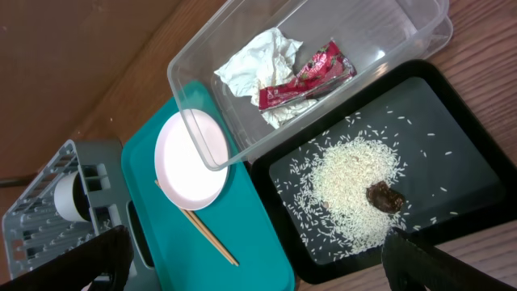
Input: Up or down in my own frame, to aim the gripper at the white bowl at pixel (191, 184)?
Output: Move the gripper down.
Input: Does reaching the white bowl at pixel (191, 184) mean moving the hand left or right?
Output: Pretty sure it's left.
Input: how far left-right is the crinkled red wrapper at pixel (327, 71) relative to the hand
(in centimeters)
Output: 9.4 cm to the right.
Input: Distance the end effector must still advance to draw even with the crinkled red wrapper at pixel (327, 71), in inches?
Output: 11.4 in along the approach axis.
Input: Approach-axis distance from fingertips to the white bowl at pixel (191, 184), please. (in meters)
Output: Roughly 0.355 m ahead of the tips.
